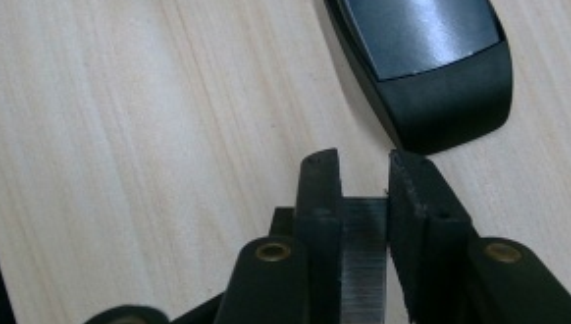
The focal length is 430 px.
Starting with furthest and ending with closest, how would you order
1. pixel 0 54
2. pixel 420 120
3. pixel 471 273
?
pixel 0 54, pixel 420 120, pixel 471 273

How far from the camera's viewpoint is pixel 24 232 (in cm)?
14.5

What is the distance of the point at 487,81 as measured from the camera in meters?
0.13

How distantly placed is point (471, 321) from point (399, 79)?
0.268 ft

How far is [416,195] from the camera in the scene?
2.95 inches

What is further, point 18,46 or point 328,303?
point 18,46

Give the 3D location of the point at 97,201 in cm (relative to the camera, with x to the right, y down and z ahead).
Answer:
(-6.1, 1.3, 14.5)

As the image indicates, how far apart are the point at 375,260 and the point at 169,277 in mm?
77

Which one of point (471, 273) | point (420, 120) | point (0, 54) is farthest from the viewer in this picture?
point (0, 54)

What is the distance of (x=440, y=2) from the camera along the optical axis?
0.13m

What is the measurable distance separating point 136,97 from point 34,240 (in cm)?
5.6

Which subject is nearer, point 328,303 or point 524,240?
point 328,303

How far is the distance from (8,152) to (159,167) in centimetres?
4.9

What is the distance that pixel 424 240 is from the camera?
0.07 metres

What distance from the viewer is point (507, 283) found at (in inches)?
2.31

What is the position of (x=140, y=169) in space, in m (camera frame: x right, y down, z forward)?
(-0.047, 0.003, 0.145)

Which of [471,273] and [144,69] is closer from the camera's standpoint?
[471,273]

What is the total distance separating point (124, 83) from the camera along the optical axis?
148 millimetres

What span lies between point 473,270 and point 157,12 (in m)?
0.13

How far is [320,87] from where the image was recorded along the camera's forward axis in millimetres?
145

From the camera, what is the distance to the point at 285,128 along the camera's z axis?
5.68 inches

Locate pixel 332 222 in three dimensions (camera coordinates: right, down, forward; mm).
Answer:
(8, 10, 70)
